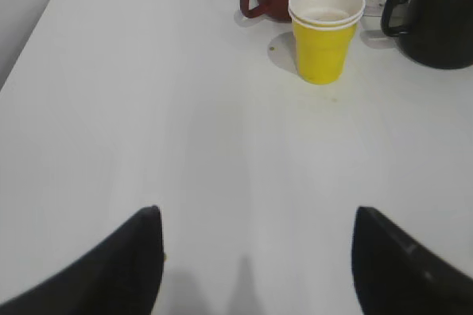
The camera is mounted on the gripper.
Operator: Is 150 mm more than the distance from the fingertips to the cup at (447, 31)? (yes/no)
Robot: no
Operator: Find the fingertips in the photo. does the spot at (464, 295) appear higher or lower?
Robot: lower
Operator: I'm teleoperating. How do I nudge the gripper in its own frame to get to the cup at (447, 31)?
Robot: 190 mm to the right, 28 mm up, 293 mm forward
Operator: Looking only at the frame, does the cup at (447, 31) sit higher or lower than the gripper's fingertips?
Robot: higher
